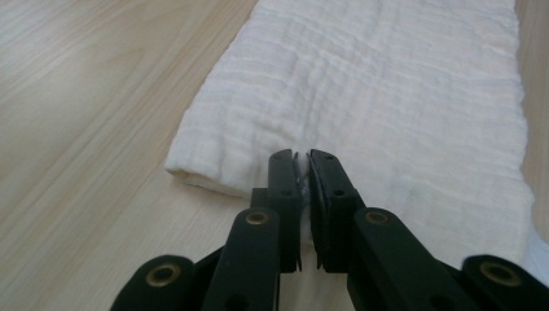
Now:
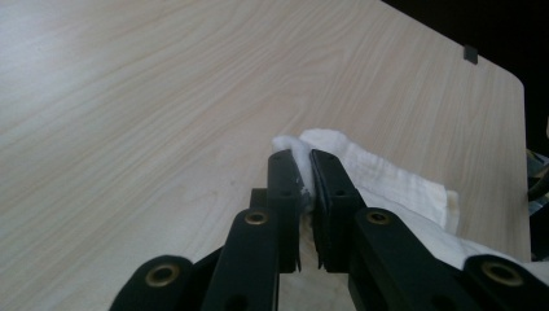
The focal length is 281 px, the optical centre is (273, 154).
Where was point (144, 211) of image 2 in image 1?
[42, 77]
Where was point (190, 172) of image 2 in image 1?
[107, 31]
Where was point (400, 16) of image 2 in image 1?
out of view
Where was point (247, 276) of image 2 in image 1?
on the gripper
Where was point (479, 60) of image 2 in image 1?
out of view
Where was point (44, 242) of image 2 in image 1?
out of view
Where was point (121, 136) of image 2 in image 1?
[11, 0]
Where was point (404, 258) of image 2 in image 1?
on the gripper
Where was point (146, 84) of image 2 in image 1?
out of view
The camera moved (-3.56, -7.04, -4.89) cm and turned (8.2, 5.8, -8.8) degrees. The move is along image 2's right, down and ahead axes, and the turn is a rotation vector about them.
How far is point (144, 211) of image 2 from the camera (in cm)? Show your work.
Same point in image 1: (42, 77)
Lens distortion: small
Without the rotation = (42, 77) rotated by (-8.2, -5.8, 8.8) degrees = (13, 76)
Shift in y = 76 - 211 = -135 px
Pixels from centre = 76 - 154 = -78 px
Depth = (focal length · move down - pixels from centre · move ahead) / shift = (281 · (-7.04) - (-78) · (-4.89)) / (-135) = (-1978.24 - 381.42) / (-135) = -2359.66 / (-135) = 17.5 cm
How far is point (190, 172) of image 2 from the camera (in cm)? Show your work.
Same point in image 1: (107, 31)
Lens distortion: small
Without the rotation = (107, 31) rotated by (-8.2, -5.8, 8.8) degrees = (96, 45)
Shift in y = 45 - 172 = -127 px
Pixels from centre = 45 - 154 = -109 px
Depth = (focal length · move down - pixels from centre · move ahead) / shift = (281 · (-7.04) - (-109) · (-4.89)) / (-127) = (-1978.24 - 533.01) / (-127) = -2511.25 / (-127) = 19.8 cm
